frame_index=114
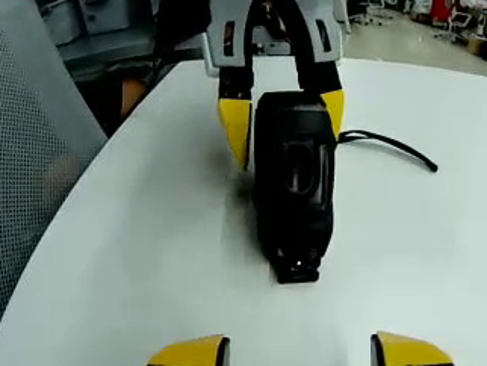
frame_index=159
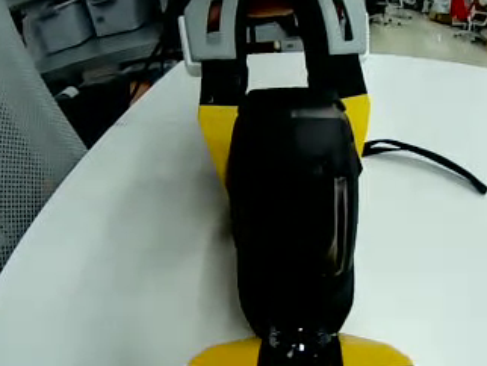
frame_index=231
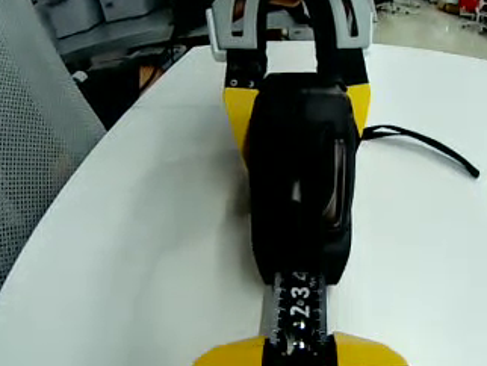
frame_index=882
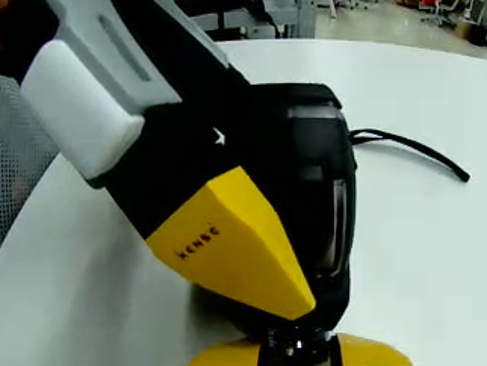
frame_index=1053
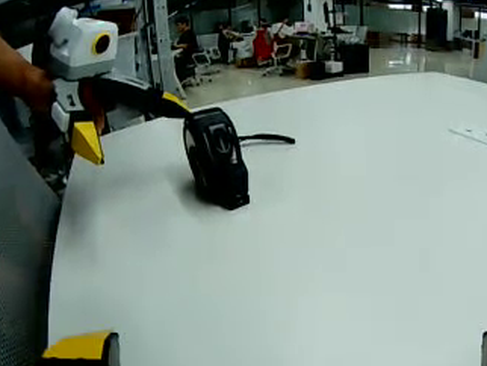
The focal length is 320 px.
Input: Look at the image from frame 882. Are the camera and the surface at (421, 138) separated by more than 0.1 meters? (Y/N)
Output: Y
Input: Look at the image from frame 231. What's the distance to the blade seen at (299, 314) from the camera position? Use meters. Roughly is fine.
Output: Roughly 0.12 meters.
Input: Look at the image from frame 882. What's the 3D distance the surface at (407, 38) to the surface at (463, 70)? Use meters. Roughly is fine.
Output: Just about 3.32 meters.
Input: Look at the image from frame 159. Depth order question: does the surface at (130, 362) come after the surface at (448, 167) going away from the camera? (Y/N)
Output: N
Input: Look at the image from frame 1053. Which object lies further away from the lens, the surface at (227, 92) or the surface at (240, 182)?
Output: The surface at (227, 92) lies farther out.
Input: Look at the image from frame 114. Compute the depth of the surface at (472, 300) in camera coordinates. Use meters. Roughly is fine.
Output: Around 0.15 meters.
